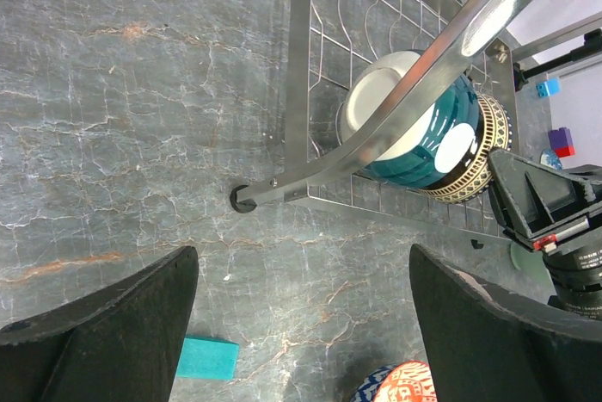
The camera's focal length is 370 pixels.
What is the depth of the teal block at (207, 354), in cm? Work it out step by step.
Actual size ≈ 2.7 cm
Endpoints: (206, 378), (209, 337)
Apparent size = √((209 − 206)² + (378 − 337)²) = 41 px
Depth = focal length × actual size / apparent size = 370 × 2.7 / 41 = 24.4 cm
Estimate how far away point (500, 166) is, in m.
0.32
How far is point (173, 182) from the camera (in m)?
0.28
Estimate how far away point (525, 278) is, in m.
0.62
